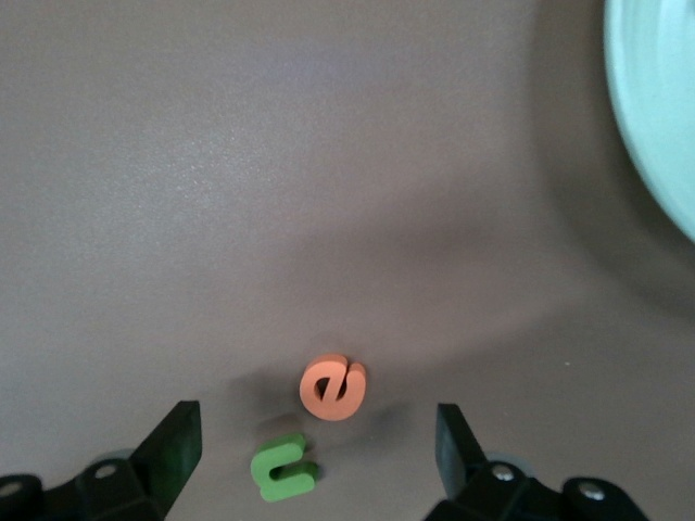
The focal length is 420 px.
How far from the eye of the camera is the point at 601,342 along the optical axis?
0.165m

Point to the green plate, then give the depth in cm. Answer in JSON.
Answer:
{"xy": [657, 109], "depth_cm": 14.1}

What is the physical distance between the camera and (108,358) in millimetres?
178

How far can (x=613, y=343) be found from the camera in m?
0.165

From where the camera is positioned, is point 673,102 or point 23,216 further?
point 23,216

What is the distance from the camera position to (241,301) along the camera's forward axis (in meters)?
0.171

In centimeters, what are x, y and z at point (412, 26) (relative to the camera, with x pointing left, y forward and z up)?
(-2.3, 15.3, 8.7)

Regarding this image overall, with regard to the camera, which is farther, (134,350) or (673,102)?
(134,350)

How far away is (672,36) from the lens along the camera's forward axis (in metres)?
0.140

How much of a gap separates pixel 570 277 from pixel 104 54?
0.655 ft

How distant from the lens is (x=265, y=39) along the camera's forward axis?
15.7cm

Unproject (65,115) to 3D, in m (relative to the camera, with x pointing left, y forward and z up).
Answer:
(0.113, 0.165, 0.058)

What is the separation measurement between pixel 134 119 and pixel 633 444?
0.787 ft

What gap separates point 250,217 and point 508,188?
10.0 cm

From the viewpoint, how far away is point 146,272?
17.2cm

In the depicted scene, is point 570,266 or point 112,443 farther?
point 112,443

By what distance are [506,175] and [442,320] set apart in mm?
61

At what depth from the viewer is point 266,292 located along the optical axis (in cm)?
17.0
